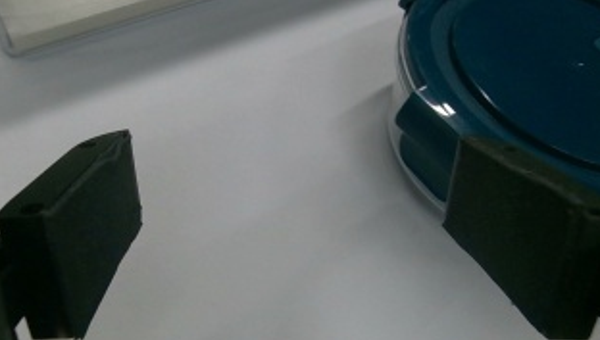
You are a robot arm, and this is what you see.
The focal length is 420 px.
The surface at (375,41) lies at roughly 29cm from the camera.
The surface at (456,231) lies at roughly 11cm from the camera.
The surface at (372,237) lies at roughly 21cm from the camera.
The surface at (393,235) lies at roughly 21cm from the camera.
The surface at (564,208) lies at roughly 8cm from the camera.
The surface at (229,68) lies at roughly 25cm from the camera.
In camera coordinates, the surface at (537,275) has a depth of 8cm.
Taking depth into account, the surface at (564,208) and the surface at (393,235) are 13cm apart.
